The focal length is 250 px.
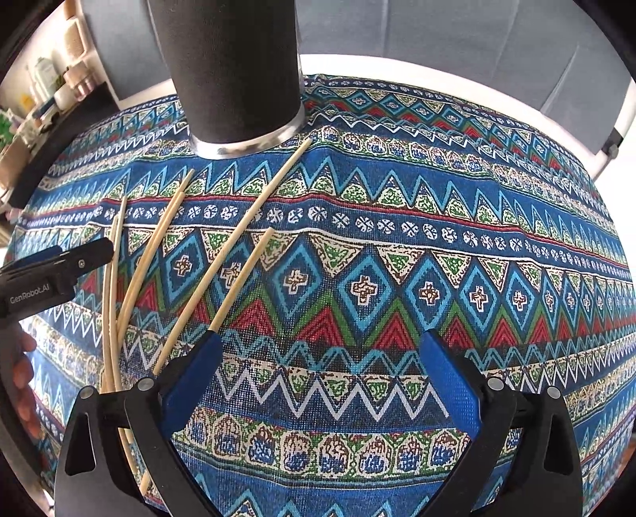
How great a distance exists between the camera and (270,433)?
9.5 centimetres

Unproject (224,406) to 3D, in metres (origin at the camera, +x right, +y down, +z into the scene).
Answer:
(-0.046, 0.070, 0.100)

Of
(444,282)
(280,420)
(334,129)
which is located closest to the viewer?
(280,420)

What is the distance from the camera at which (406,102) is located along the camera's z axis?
0.716 ft

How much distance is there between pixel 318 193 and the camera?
0.151 m

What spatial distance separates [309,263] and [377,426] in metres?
0.093

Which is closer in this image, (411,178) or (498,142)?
(411,178)

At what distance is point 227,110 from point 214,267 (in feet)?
0.378

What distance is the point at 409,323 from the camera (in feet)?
0.384

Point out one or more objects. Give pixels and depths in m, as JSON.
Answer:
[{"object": "chopsticks", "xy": [258, 207], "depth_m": 0.148}, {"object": "cup", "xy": [230, 71], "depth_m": 0.116}]

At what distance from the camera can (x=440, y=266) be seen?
130 mm

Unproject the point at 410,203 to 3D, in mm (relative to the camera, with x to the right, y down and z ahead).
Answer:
(62, -41, 150)

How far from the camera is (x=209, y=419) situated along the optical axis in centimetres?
9.6

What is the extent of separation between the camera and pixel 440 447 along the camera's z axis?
0.087 m

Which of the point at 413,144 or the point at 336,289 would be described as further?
the point at 413,144

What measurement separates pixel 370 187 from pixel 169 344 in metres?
0.159

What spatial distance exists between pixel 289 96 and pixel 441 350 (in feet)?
0.662

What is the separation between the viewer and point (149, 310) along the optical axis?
12.2cm
